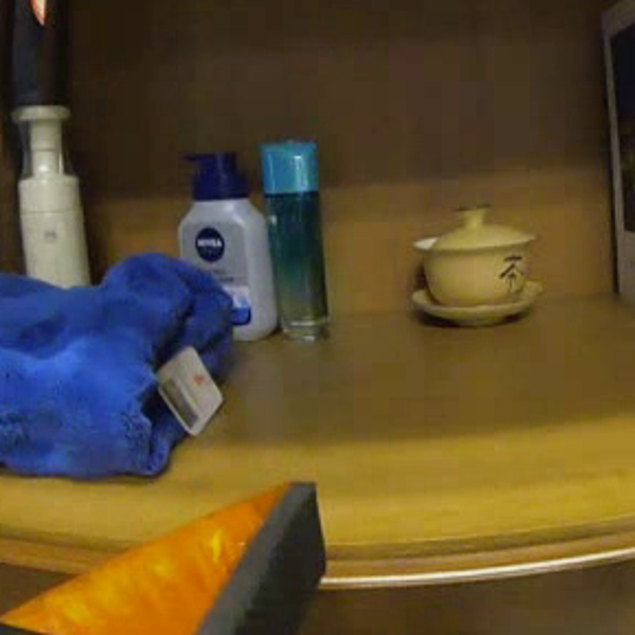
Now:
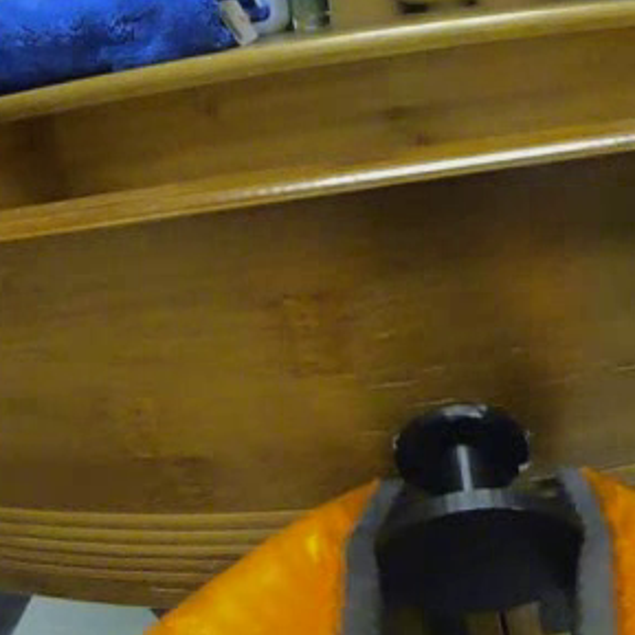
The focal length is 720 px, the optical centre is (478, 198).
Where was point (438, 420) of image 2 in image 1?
moved
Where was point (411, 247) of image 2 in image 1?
moved
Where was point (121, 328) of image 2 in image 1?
out of view
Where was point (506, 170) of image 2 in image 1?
moved
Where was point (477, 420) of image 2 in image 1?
moved
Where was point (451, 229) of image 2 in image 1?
moved
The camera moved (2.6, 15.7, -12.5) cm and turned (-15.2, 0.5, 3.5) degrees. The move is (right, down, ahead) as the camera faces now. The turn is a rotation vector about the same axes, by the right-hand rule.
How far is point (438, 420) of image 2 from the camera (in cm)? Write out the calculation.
In image 1: it moved, so can't triangulate
Depth by eye ≈ 14.3 cm
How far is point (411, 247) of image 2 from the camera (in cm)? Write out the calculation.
In image 1: it moved, so can't triangulate
Depth by eye ≈ 13.4 cm
